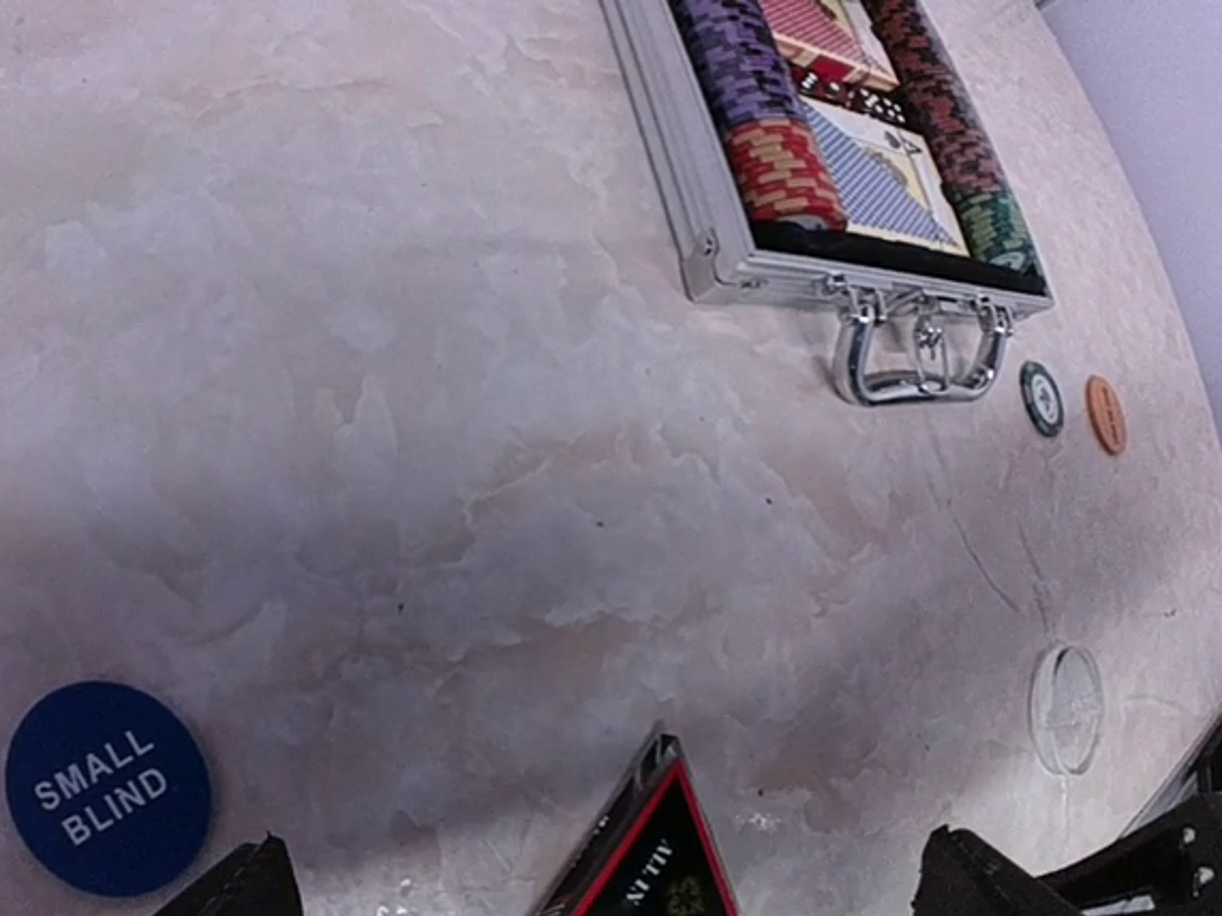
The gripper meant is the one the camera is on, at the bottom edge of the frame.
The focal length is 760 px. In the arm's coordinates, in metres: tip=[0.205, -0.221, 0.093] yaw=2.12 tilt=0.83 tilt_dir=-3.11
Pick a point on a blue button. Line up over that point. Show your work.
Blue button: pixel (110, 790)
Spot straight below the gripper: (430, 805)
Offset right in the picture: about -0.076 m
Offset up in the picture: about 0.003 m
Picture right, in the arm's axes = (cos(yaw), sin(yaw)) = (cos(2.12), sin(2.12)) = (-0.522, 0.853)
Picture up, in the arm's axes = (-sin(yaw), cos(yaw)) = (-0.853, -0.522)
Move = offset right * picture right + offset up * picture up = -0.076 * (-0.522, 0.853) + 0.003 * (-0.853, -0.522) = (0.037, -0.066) m
Target = tip + move = (0.205, -0.221) + (0.037, -0.066) = (0.242, -0.287) m
Distance to move = sqrt(0.037^2 + (-0.066)^2) = 0.076 m
Lined up before the move (within 0.02 m)? 0.076 >= 0.02, so no
